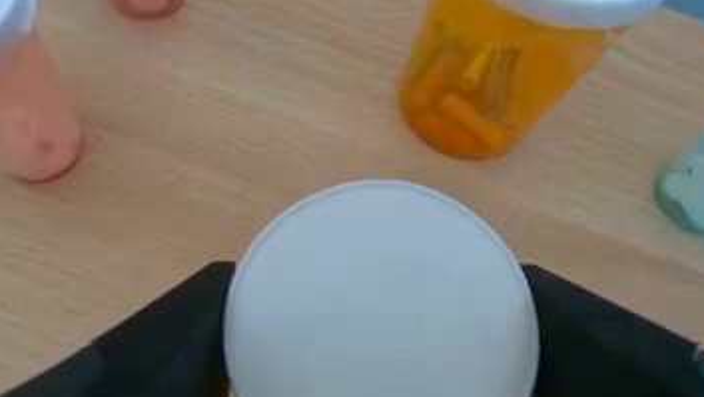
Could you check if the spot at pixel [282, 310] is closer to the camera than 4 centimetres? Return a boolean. False
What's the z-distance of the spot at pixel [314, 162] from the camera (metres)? Somewhere near 0.173 metres.
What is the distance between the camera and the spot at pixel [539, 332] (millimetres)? 96 millimetres or so.
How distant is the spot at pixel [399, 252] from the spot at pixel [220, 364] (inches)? Just about 1.2 inches.
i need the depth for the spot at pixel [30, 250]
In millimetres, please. Roughly 153 millimetres from the viewpoint.
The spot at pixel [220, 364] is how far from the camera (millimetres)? I'd say 91 millimetres.
